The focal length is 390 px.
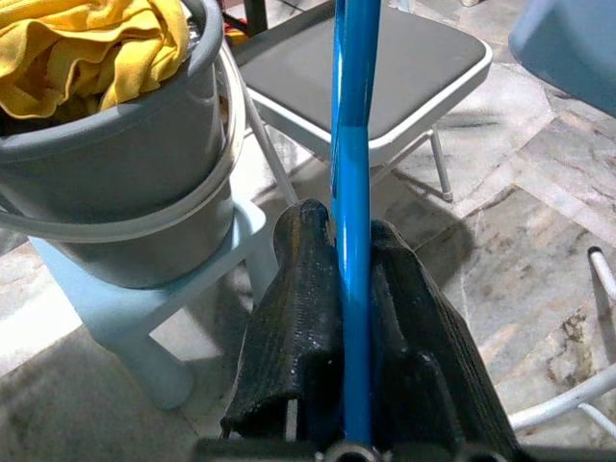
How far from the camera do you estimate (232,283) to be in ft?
2.860

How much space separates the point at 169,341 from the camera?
803 mm

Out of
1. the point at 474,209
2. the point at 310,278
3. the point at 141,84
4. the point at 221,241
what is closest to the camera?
the point at 310,278

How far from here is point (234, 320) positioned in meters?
0.825

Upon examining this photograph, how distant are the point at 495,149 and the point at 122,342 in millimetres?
1029

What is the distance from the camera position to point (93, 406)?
0.739 meters

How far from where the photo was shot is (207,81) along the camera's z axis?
0.366 m

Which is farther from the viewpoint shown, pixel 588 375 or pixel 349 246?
pixel 588 375

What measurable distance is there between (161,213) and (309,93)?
314 millimetres

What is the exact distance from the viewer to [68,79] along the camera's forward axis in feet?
0.968

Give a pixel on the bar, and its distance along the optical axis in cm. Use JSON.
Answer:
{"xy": [351, 192], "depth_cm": 7.3}

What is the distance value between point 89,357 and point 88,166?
0.619 meters

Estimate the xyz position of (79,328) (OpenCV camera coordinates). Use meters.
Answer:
(-0.478, 0.213, 0.820)

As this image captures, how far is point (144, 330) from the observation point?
1.804 feet

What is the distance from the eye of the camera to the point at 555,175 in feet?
3.391

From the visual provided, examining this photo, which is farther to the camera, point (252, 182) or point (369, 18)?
point (252, 182)

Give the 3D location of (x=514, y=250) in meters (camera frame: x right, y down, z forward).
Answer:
(0.482, 0.054, 0.904)

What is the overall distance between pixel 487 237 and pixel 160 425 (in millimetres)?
807
